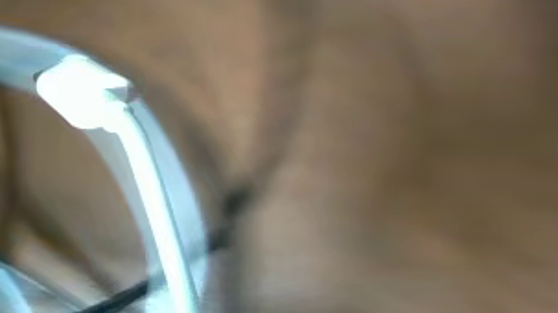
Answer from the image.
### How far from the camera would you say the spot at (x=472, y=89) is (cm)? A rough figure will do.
About 20 cm.

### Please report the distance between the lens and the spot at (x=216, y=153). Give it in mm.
Approximately 196 mm.

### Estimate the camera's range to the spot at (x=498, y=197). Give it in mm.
It's roughly 194 mm from the lens.

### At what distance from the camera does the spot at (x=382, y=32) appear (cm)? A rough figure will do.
The depth is 20 cm.

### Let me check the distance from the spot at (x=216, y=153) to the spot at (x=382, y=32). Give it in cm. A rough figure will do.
It's about 7 cm.

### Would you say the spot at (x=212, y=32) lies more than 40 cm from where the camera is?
no

